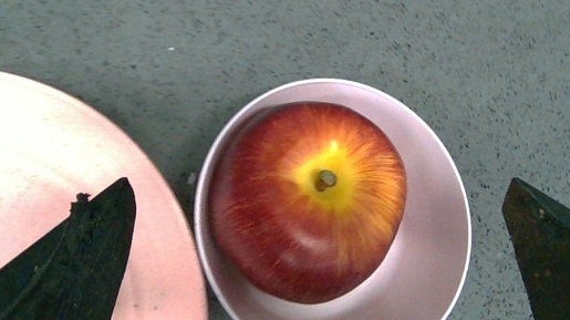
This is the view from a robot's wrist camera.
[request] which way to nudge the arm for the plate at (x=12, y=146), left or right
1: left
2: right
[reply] 1
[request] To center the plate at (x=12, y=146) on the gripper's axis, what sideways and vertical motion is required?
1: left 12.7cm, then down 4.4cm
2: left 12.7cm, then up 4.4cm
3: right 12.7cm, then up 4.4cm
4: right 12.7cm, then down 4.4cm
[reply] 1
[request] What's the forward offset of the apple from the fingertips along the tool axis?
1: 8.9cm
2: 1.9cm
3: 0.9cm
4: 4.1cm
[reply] 4
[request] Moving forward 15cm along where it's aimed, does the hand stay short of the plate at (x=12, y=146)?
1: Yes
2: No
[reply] 2
